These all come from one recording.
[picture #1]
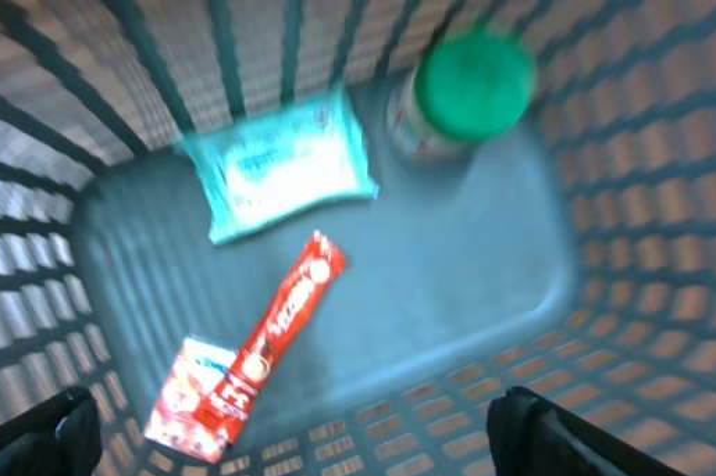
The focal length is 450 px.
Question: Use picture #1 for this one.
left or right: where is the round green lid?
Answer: right

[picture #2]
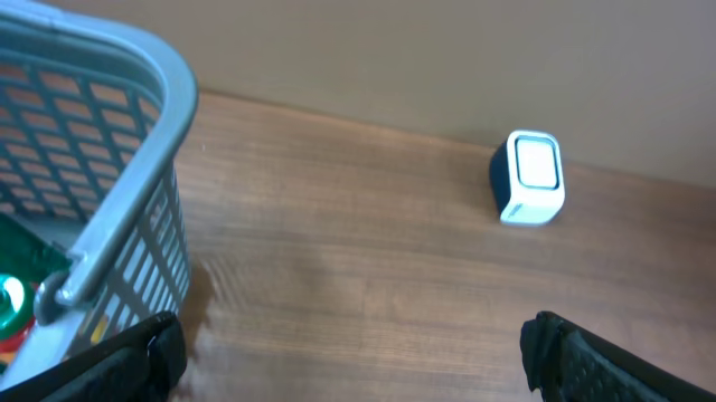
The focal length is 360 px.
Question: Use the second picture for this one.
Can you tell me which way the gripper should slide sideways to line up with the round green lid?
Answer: left

